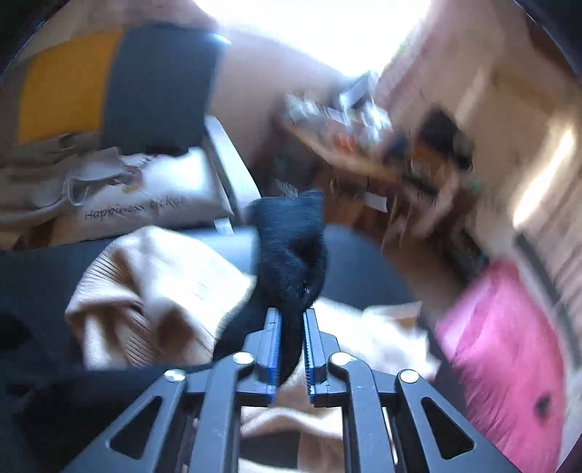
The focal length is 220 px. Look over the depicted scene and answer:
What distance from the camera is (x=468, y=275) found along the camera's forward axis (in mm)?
1642

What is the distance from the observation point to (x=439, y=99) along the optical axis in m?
1.19

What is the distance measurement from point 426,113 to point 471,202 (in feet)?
3.56

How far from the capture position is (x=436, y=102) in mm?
1207

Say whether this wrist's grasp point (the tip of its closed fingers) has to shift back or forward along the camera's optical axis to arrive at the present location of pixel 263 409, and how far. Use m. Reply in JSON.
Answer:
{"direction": "forward", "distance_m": 0.035}

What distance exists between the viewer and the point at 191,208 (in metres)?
0.52

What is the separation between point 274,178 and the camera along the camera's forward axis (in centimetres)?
116.5

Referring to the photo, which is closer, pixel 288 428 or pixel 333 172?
pixel 288 428

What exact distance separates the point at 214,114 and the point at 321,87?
0.57 meters

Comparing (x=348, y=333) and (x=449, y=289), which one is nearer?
(x=348, y=333)

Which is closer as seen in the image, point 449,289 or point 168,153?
point 168,153

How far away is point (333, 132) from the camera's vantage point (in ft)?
2.88

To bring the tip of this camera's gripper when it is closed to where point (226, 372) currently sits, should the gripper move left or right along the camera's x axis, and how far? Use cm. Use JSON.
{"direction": "left", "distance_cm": 2.3}

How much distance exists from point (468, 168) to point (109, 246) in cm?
233.5

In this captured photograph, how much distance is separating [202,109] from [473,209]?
8.073 feet

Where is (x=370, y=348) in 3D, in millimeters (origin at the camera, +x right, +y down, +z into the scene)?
(93, 108, 232)

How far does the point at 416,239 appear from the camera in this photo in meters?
1.84

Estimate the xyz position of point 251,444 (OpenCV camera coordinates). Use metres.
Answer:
(-0.036, 0.178, 0.151)

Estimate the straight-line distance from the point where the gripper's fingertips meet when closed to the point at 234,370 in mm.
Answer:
66

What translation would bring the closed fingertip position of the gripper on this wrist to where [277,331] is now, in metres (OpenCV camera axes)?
(-0.007, -0.003, -0.035)

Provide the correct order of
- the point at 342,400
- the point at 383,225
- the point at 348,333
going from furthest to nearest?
the point at 383,225 > the point at 348,333 > the point at 342,400

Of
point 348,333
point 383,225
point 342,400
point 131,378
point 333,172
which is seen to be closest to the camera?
point 342,400

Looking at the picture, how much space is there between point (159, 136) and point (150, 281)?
2.099 ft

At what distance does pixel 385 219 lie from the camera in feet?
4.78

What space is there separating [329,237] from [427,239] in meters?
2.00

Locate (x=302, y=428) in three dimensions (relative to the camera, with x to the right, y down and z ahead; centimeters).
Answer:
(1.0, 15.9, 15.9)

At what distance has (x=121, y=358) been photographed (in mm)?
143
